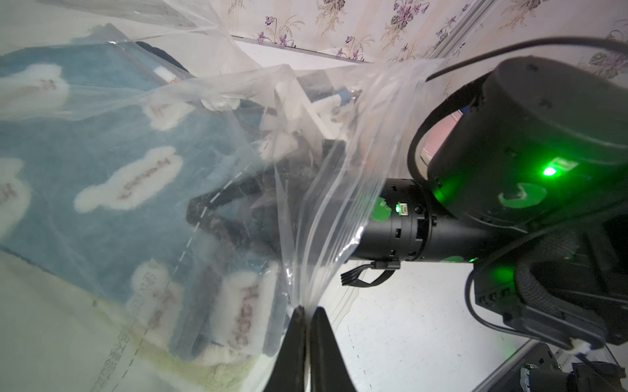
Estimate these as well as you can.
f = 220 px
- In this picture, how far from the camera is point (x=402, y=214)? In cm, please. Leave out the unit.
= 14.4
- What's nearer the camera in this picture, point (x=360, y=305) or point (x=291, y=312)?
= point (x=291, y=312)
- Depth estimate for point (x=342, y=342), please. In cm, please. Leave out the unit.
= 29.9
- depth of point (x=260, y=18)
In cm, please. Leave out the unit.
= 50.0
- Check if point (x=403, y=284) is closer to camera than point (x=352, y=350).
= no
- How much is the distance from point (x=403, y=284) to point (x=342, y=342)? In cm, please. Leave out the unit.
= 14.3
